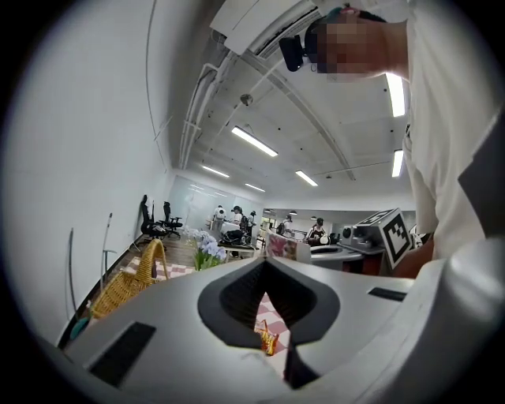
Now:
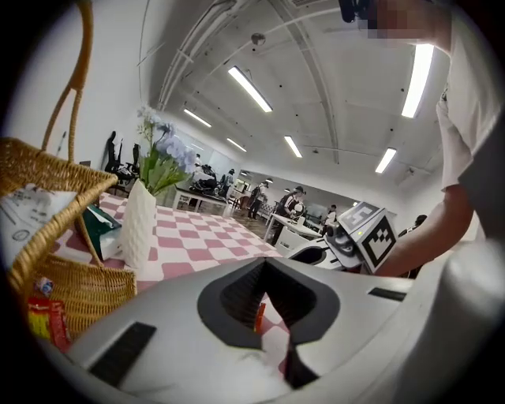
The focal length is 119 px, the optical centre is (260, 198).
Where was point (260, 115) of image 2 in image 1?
[269, 159]
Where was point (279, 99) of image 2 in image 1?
[281, 140]
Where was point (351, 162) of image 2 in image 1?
[367, 174]
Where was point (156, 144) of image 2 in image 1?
[201, 249]
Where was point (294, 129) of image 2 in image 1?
[303, 161]
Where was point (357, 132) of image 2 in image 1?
[361, 146]
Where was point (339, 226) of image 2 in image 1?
moved
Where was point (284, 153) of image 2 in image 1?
[300, 185]
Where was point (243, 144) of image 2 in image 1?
[260, 185]
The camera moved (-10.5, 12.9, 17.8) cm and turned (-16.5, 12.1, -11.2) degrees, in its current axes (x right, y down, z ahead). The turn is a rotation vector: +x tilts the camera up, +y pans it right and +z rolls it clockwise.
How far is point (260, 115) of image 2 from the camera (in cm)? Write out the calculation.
Match in image 1: (269, 159)
Lens distortion: too large to triangulate
Depth by eye ≈ 350.8 cm
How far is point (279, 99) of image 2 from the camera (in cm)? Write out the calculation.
Match in image 1: (281, 140)
Lens distortion: too large to triangulate
Depth by eye ≈ 253.5 cm
